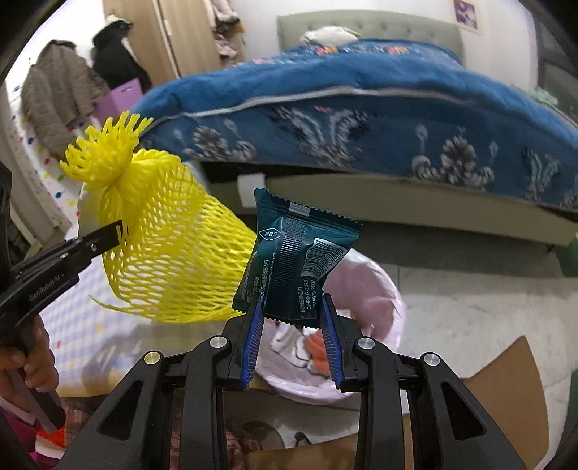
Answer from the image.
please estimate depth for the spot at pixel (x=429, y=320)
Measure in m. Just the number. 0.532
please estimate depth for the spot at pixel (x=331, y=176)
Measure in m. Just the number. 0.538
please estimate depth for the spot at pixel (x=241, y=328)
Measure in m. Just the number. 0.088
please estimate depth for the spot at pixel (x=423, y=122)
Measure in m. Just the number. 0.334
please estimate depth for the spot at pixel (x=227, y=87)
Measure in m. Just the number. 0.386
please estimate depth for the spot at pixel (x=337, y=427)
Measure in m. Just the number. 0.404
